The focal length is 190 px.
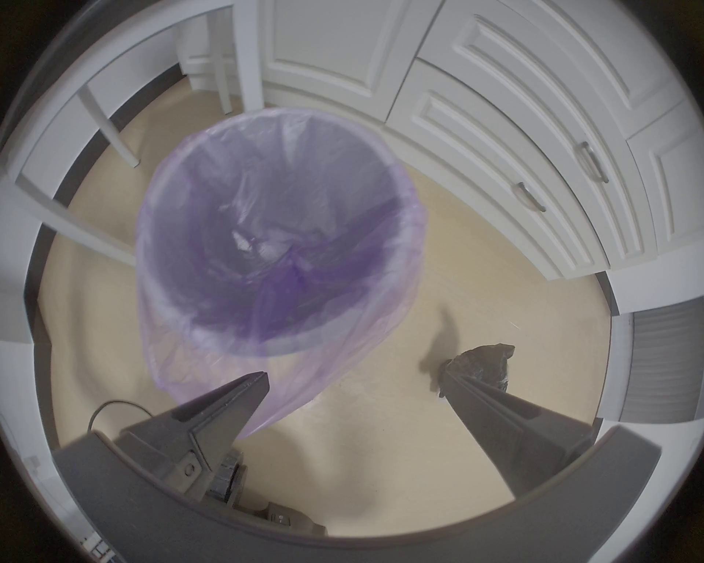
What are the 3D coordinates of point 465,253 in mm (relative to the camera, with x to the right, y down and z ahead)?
(300, -76, 455)

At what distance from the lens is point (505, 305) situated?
45.8 centimetres

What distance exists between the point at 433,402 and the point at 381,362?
0.168 m

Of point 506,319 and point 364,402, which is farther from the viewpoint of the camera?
point 506,319

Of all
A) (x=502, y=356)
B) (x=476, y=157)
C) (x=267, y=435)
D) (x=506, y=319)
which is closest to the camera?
(x=502, y=356)

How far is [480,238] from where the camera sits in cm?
47.8

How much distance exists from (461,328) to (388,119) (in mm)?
529

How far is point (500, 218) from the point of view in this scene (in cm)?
45.5

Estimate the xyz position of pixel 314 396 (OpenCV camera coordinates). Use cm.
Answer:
(-7.0, 21.4, 32.0)

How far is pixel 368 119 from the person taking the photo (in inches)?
15.24

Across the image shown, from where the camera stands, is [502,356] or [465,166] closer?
[502,356]

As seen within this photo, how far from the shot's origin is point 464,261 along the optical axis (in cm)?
45.0

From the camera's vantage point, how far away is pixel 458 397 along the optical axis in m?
0.075

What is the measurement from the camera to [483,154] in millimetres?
327

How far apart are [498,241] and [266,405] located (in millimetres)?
740

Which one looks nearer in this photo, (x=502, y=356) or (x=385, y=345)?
(x=502, y=356)

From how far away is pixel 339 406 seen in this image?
32.7 centimetres

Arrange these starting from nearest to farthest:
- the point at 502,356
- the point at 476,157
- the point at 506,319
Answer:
the point at 502,356
the point at 476,157
the point at 506,319

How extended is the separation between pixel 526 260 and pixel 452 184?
1.275 ft

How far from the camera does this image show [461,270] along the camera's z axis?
442 millimetres

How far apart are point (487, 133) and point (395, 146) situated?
23.2 cm

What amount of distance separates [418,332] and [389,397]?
14.8 centimetres

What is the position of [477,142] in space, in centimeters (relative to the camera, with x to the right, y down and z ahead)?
(27.3, -30.5, 31.0)
